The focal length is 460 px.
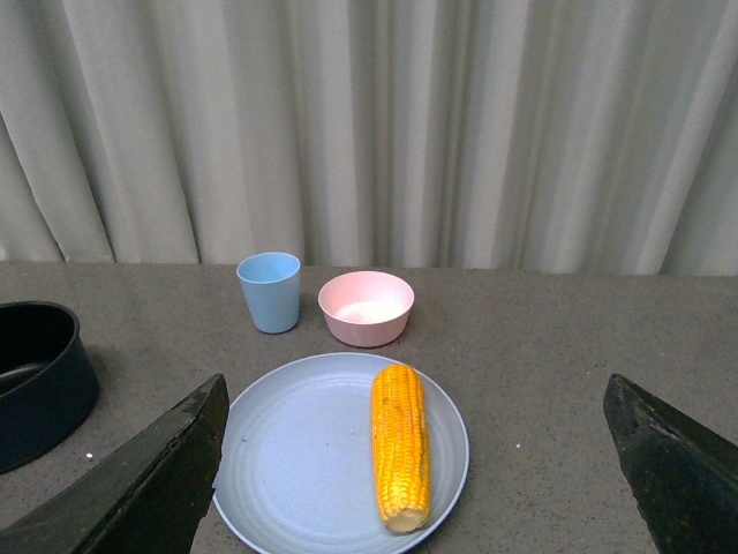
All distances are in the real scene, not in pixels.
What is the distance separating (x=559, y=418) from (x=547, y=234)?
0.343 metres

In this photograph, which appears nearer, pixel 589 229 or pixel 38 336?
pixel 38 336

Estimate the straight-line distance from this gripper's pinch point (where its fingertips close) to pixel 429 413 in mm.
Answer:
350

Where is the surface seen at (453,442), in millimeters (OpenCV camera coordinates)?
(74, 140, 401)

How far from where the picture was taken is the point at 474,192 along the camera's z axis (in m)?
0.676

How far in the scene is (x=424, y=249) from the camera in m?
0.724

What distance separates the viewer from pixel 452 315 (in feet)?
2.017

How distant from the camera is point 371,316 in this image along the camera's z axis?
60.8cm

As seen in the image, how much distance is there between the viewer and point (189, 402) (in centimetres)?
8.7

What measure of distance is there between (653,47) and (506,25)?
189 millimetres

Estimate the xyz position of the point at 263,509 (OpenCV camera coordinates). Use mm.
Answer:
(-85, 183, 367)

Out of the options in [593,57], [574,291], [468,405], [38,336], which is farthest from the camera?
[574,291]

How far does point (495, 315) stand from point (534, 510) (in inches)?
11.18

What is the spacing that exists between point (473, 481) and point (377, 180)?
449 millimetres

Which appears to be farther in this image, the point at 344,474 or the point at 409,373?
the point at 409,373

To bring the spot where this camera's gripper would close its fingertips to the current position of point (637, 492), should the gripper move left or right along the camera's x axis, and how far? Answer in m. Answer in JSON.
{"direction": "right", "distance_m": 0.044}

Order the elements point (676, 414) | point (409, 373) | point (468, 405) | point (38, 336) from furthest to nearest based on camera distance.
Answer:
point (38, 336)
point (468, 405)
point (409, 373)
point (676, 414)

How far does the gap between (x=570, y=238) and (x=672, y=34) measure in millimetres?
281

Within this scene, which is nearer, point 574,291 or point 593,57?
point 593,57

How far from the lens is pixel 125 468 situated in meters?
0.070

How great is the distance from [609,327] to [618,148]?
0.255 m

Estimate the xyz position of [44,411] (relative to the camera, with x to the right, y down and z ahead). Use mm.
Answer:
(-296, 117, 414)

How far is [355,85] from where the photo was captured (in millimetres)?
602

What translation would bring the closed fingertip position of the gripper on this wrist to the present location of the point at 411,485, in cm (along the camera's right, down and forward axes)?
(2.3, 12.7, 23.7)

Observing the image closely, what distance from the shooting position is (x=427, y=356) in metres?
0.538

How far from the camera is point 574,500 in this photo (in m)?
0.375

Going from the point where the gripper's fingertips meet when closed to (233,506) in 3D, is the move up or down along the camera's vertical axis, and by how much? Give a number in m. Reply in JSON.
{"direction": "down", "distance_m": 0.154}
